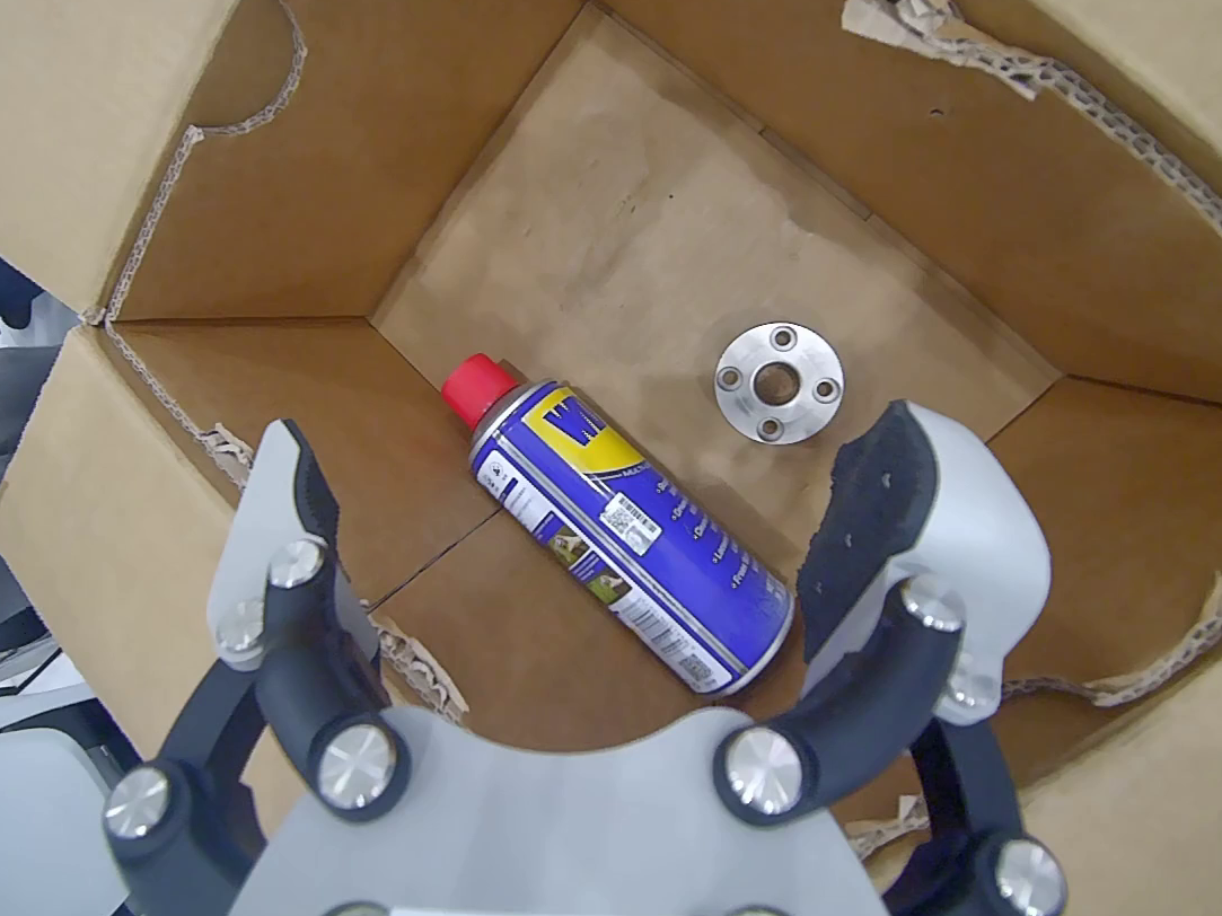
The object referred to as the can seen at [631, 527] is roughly 19.8 cm long.
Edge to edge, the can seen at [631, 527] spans 6.3 cm.
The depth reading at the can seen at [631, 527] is 23.8 cm.
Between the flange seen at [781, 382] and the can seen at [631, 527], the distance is 9.7 cm.
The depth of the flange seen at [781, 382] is 25.0 cm.
